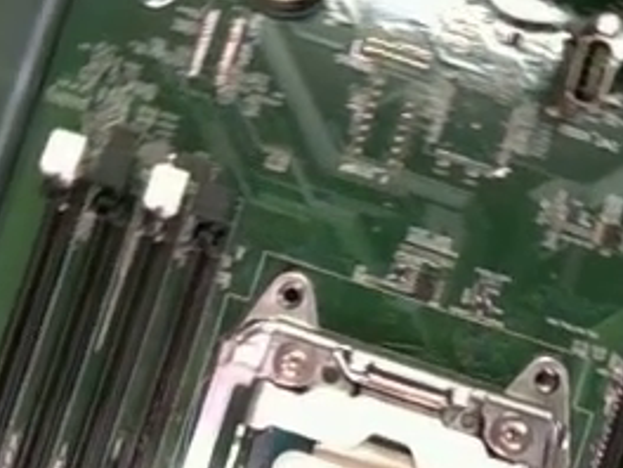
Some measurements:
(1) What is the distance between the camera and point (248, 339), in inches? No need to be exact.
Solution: That's 8 in.
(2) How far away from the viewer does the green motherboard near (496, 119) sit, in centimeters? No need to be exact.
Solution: Maybe 20 cm.
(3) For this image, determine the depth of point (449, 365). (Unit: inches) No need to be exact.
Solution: Roughly 8 in from the viewpoint.
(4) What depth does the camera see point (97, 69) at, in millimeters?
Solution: It's roughly 196 mm from the lens.
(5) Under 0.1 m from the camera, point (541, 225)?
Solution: No
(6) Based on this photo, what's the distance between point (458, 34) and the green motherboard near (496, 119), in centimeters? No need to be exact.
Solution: Looks like 2 cm.
